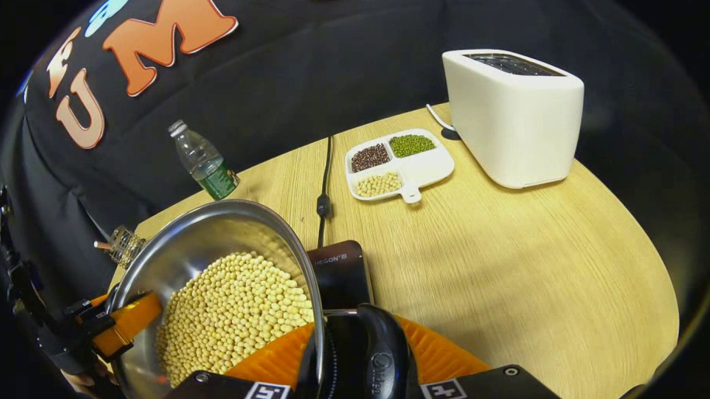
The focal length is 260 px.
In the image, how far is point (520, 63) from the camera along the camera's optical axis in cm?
22.3

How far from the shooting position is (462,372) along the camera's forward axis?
0.07 meters

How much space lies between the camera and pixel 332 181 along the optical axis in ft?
1.33

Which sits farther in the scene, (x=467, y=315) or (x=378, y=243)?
(x=378, y=243)

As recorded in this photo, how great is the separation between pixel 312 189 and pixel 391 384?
14.34 inches

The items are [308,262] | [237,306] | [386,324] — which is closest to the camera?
[386,324]

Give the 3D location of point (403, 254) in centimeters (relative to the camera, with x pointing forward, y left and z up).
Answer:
(25.3, -5.1, -6.5)

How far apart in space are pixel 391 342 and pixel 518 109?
235mm

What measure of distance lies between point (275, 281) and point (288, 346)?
0.09 meters

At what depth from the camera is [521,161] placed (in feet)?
0.72

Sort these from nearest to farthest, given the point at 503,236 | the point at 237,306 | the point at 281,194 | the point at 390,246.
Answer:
1. the point at 237,306
2. the point at 503,236
3. the point at 390,246
4. the point at 281,194

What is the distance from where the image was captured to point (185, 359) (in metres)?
0.14

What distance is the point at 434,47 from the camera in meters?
0.45

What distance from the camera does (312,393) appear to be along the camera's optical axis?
6.6 cm

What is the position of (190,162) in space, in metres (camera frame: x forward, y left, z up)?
(0.335, 0.267, 0.072)

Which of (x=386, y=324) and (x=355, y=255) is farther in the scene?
(x=355, y=255)

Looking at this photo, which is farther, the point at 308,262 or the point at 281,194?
the point at 281,194

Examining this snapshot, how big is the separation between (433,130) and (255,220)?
0.36 meters

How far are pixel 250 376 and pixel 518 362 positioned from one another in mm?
196

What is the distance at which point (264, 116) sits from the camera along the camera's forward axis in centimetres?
53.7

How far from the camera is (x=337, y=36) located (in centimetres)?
41.8

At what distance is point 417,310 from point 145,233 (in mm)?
786

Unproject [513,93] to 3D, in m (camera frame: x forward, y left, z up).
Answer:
(0.172, -0.143, 0.112)
